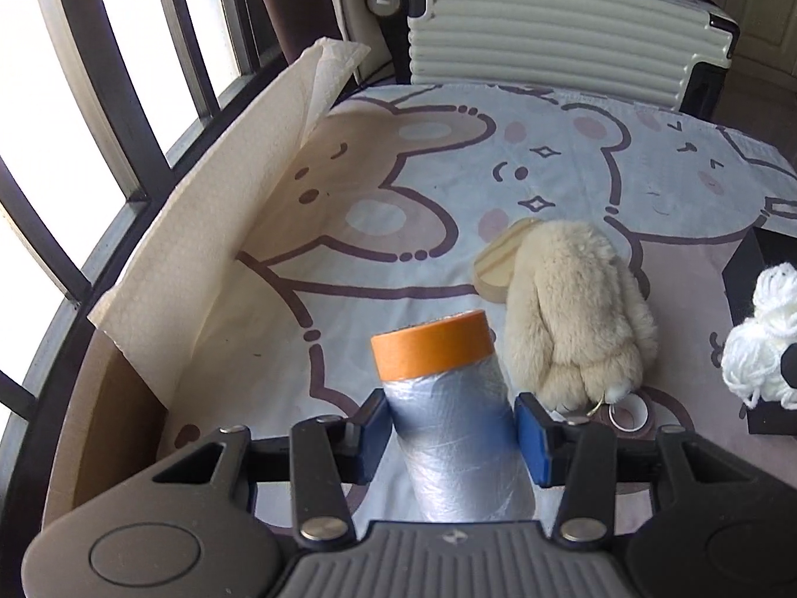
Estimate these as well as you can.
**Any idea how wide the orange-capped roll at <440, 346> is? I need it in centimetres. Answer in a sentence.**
From the image, the width of the orange-capped roll at <440, 346> is estimated at 1.6 cm.

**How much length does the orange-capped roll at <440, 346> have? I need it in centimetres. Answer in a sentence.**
At full length, the orange-capped roll at <440, 346> measures close to 3.9 cm.

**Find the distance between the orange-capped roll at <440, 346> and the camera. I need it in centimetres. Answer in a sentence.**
Measured from the camera, the orange-capped roll at <440, 346> is 13.7 cm away.

